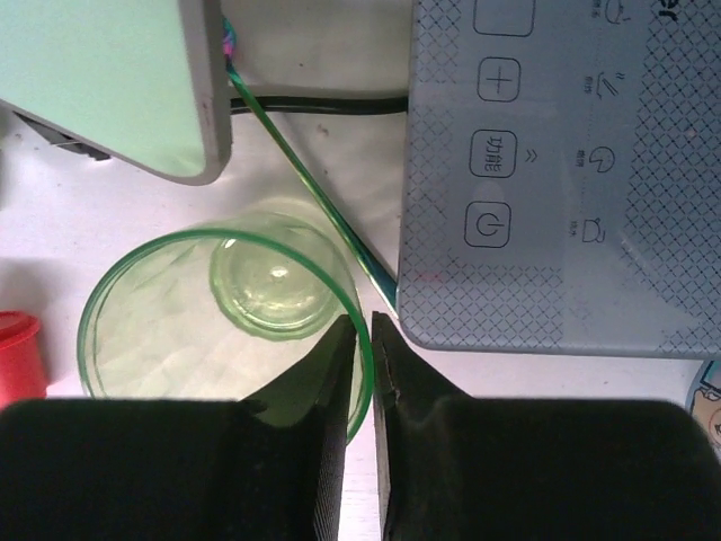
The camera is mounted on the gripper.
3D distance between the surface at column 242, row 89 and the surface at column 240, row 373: 13.1 cm
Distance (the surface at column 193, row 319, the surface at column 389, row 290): 9.2 cm
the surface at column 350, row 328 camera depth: 13.5 cm
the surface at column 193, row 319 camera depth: 20.1 cm
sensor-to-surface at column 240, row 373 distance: 21.1 cm
